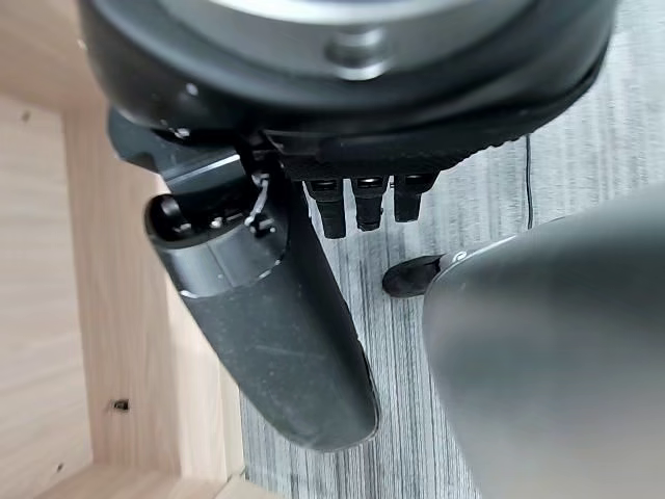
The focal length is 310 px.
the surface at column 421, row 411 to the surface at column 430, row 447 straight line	7.1 centimetres.
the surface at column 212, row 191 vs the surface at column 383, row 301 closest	The surface at column 212, row 191.
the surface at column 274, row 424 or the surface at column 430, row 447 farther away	The surface at column 430, row 447.
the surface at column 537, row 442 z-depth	10.7 centimetres.
